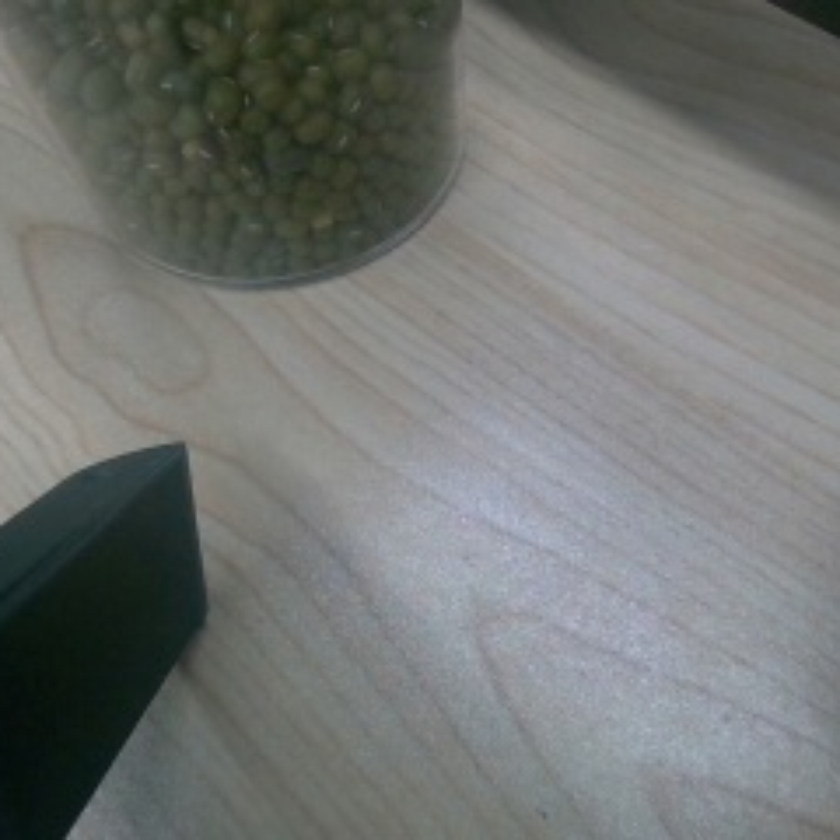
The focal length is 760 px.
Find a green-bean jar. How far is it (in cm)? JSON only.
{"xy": [257, 113], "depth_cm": 8.9}
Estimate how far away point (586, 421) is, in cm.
10.2
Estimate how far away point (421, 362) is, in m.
0.106
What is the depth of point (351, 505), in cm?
9.6
